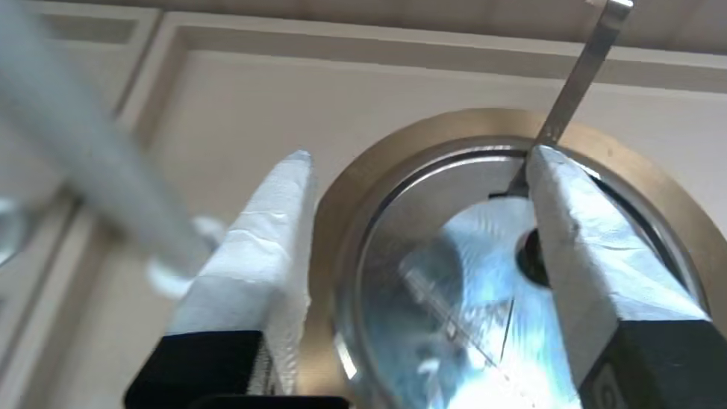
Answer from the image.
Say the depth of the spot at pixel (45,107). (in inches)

7.2 in

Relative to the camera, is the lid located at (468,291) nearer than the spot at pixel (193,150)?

Yep

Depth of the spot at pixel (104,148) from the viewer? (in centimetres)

21.6 cm

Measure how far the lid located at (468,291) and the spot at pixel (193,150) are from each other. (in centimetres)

23.0 cm

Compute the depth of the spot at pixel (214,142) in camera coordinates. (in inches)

14.9 in

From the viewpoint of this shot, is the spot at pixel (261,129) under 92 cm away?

Yep

